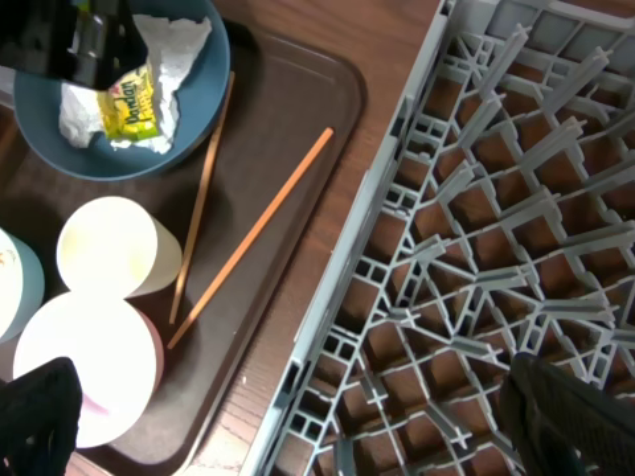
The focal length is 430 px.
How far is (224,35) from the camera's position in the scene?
36.2 centimetres

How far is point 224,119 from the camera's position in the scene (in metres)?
0.399

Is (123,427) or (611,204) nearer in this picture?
(123,427)

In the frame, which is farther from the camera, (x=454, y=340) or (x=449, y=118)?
(x=449, y=118)

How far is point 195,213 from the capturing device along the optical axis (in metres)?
0.385

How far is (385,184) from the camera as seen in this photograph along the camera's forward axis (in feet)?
1.074

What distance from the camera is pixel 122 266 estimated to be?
298 millimetres

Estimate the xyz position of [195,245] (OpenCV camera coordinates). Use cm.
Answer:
(-11.2, 0.7, 38.3)

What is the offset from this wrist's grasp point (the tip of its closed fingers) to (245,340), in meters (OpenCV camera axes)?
(-0.054, 0.053, 0.267)

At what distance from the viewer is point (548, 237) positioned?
14.58 inches

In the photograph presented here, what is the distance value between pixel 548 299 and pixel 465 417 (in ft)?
0.383

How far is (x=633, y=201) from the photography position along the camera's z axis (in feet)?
1.200

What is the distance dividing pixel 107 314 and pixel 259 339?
12.6 centimetres

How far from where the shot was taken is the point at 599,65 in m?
0.305

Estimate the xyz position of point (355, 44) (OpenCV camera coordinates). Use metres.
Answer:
(0.035, -0.184, 0.409)

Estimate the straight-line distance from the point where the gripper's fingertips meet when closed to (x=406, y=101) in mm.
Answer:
249

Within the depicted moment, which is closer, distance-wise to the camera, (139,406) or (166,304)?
(139,406)

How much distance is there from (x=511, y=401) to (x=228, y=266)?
0.303 meters

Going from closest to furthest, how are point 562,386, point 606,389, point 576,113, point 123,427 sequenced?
1. point 562,386
2. point 123,427
3. point 606,389
4. point 576,113

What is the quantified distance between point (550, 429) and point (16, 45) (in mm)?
316

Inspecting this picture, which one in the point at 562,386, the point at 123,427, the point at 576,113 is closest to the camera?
the point at 562,386

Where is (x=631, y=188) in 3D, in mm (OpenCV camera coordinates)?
(255, -41, 367)

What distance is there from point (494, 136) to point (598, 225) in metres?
0.110

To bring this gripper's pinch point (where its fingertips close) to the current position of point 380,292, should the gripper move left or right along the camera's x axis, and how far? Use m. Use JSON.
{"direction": "right", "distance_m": 0.058}

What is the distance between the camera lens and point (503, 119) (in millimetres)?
375

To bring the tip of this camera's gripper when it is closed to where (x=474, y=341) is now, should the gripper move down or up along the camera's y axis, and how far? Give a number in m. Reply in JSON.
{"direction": "down", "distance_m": 0.036}

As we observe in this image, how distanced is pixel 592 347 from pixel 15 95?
52.5cm
